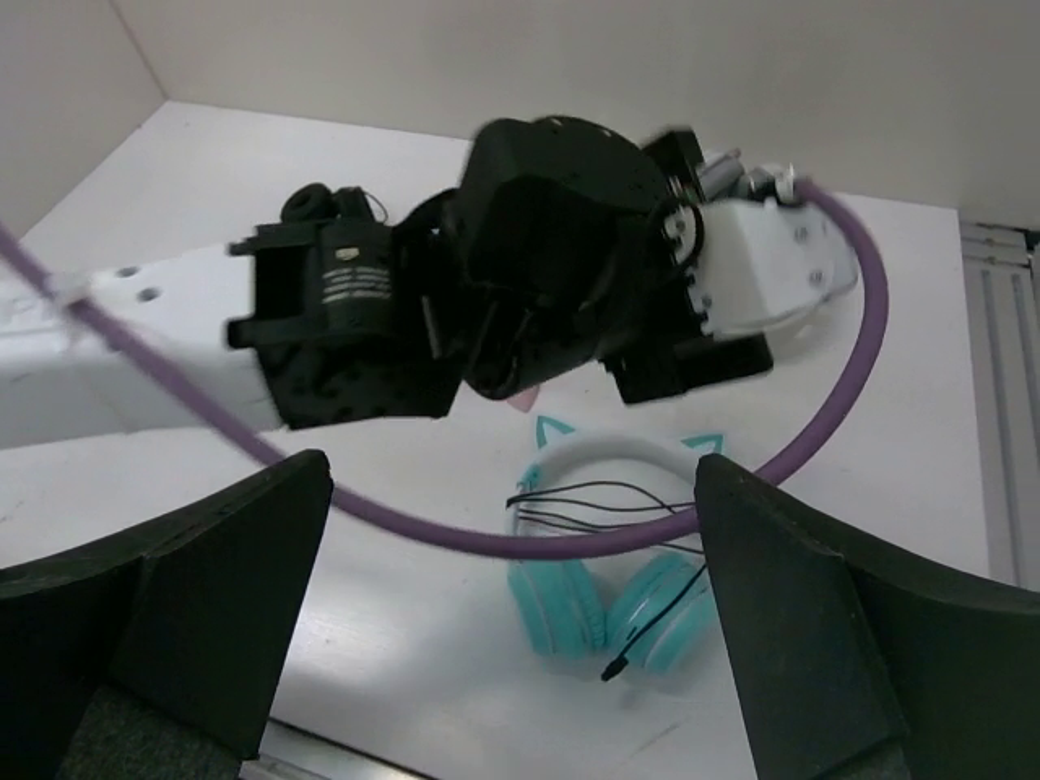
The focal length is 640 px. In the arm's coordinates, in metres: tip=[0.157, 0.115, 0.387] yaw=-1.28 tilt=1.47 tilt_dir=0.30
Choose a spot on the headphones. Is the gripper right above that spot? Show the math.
Headphones: pixel (652, 626)
Spot straight below the gripper: (572, 703)
Gap right in the image ≈ 0.058 m
Gap up in the image ≈ 0.039 m
Image right, in the arm's axes = (cos(yaw), sin(yaw)) = (cos(-1.28), sin(-1.28)) = (0.287, -0.958)
Image up, in the arm's axes = (-sin(yaw), cos(yaw)) = (0.958, 0.287)
Move = gap right * image right + gap up * image up = 0.058 * (0.287, -0.958) + 0.039 * (0.958, 0.287) = (0.054, -0.044) m
Goal = tip + move = (0.157, 0.115) + (0.054, -0.044) = (0.211, 0.071) m
Distance to move = sqrt(0.054^2 + (-0.044)^2) = 0.070 m
Lined up (within 0.02 m)? 0.070 >= 0.02, so no
